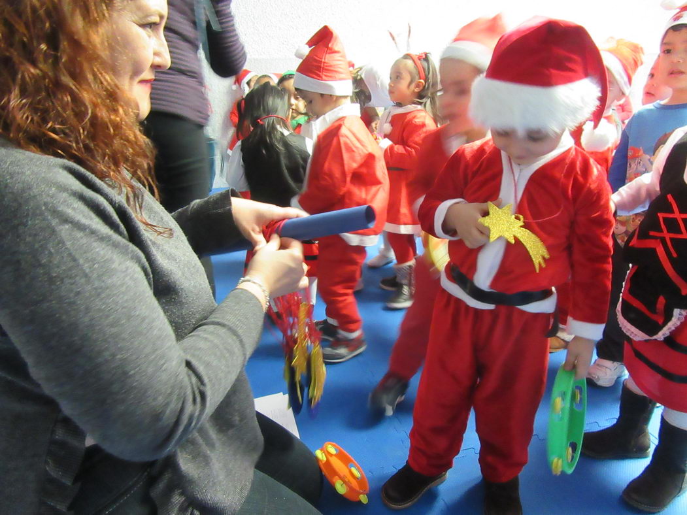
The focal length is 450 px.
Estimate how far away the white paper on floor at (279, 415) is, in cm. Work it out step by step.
Edge pixels: (285, 394), (297, 437)
Actual span ~ 14.4 cm
Span in the image = sqrt((297 - 285)**2 + (437 - 394)**2) = 45 px
Distance from the camera = focal length * actual span / span in the image = 450 * 14.4 / 45 = 144.0 cm
